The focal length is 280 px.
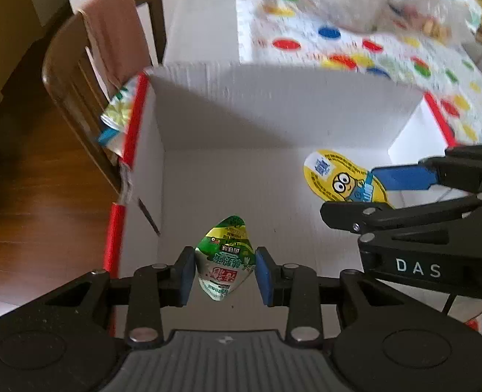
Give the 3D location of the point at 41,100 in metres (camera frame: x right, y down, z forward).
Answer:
(-1.207, -0.577, 1.276)

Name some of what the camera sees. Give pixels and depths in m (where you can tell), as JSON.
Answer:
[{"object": "yellow pack", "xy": [341, 179]}, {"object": "pink cloth", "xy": [106, 41], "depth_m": 0.478}]

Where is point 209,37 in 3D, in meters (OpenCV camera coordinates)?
(-0.048, -0.257, 0.392)

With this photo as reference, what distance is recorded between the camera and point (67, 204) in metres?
1.009

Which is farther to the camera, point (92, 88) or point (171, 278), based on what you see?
point (92, 88)

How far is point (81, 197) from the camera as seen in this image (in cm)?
102.9

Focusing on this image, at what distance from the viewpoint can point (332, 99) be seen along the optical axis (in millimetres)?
233

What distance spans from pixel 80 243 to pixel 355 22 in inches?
44.46

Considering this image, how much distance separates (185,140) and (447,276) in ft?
0.819

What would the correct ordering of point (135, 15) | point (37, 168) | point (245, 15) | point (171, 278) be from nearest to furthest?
1. point (171, 278)
2. point (245, 15)
3. point (135, 15)
4. point (37, 168)

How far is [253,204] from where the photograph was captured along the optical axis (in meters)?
0.262

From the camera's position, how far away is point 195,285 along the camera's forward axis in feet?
0.727

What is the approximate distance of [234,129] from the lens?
261mm

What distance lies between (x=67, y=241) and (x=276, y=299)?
111.0 centimetres

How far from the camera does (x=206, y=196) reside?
0.262 m

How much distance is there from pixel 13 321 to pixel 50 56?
465 millimetres

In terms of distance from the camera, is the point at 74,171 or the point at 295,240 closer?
the point at 295,240

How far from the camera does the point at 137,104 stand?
180 millimetres
